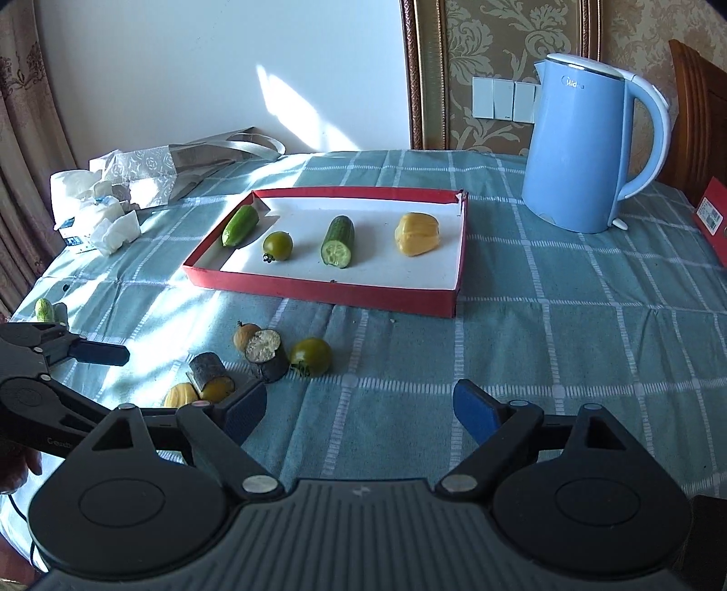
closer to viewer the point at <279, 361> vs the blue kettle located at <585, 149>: point at <279, 361>
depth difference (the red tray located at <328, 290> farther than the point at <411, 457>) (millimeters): 96
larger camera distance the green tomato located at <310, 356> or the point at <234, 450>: green tomato located at <310, 356>
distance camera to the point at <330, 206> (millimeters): 466
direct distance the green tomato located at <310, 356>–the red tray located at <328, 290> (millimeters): 79
